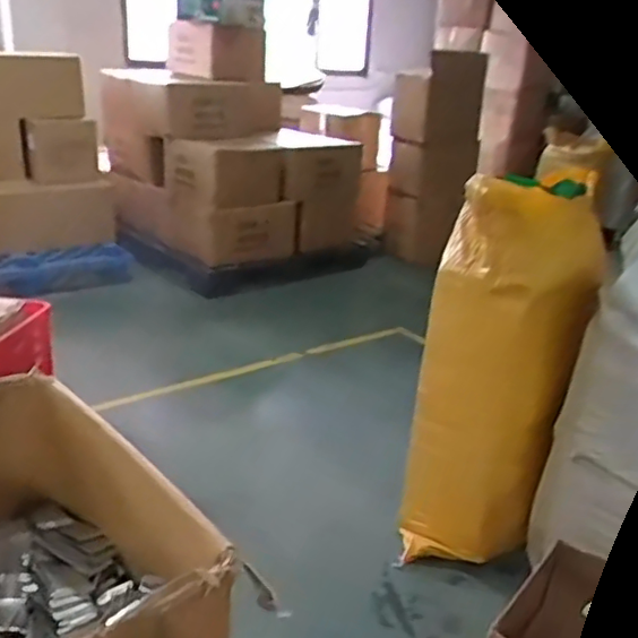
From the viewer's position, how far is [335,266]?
9.617 ft

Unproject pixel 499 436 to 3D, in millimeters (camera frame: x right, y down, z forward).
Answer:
(400, 259, 1491)

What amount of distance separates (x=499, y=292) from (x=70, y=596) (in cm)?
91.6

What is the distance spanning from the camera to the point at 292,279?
295.0cm

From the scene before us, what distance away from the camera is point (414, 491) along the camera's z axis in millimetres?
1579

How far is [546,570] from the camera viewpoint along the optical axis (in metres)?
1.314

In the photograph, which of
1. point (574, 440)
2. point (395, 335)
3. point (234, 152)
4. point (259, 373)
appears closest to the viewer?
point (574, 440)

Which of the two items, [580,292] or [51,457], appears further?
[580,292]

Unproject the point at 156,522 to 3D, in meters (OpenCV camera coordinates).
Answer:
(-0.199, 0.249, 0.825)

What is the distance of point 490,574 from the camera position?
5.002 ft

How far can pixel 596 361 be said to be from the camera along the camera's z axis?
4.194 feet

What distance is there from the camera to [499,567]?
1539 mm

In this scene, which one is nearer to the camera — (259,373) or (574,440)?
(574,440)

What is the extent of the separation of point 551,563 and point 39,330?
145.7cm

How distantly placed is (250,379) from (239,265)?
75.9cm

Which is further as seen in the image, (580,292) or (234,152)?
(234,152)

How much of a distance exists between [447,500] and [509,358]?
0.382 meters

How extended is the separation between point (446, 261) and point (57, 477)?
0.835 metres

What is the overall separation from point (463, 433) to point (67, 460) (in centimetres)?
85.2

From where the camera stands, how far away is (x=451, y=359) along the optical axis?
1.412 meters

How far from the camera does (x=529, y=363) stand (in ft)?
4.697

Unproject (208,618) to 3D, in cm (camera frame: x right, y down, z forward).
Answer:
(-10.8, 29.4, 66.0)

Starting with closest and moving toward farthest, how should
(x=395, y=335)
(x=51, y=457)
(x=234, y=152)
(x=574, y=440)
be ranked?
(x=51, y=457) < (x=574, y=440) < (x=395, y=335) < (x=234, y=152)
